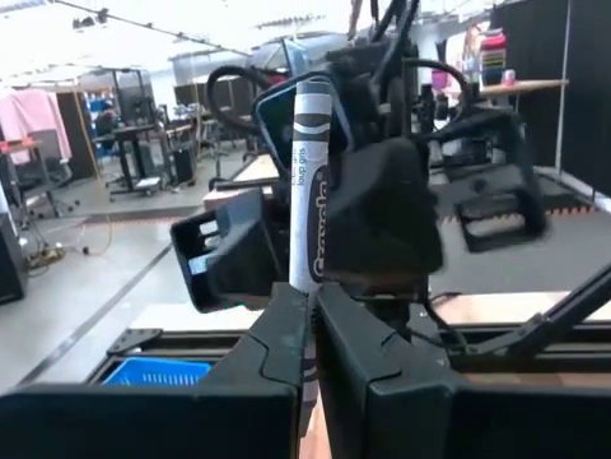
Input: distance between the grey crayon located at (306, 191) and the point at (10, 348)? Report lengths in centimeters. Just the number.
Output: 287
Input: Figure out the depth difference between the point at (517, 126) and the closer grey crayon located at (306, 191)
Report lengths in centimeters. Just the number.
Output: 8
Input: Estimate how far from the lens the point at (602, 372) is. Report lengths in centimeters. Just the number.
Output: 47
